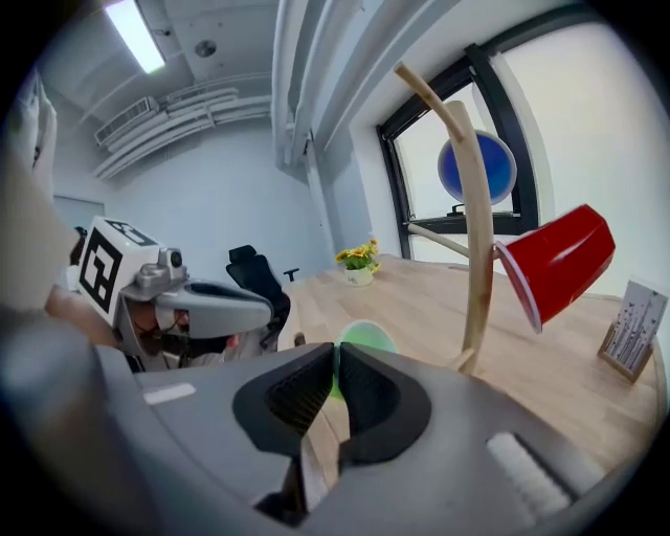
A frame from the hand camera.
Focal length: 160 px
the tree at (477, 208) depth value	3.6 inches.
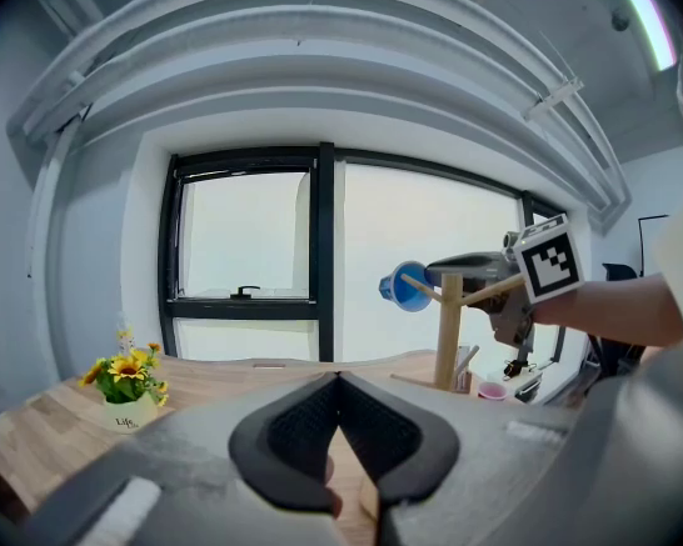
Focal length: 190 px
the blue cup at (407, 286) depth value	10.5 inches.
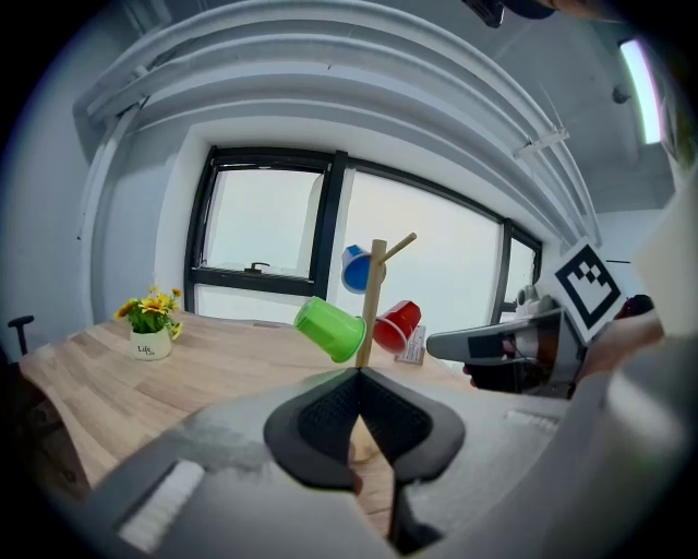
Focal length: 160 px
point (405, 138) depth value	27.9 inches.
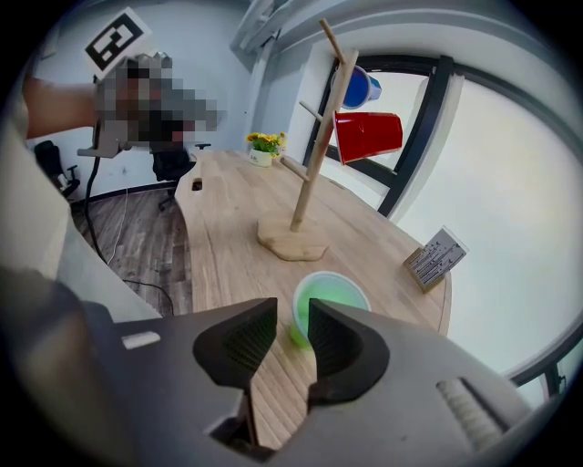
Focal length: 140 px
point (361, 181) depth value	37.1 inches.
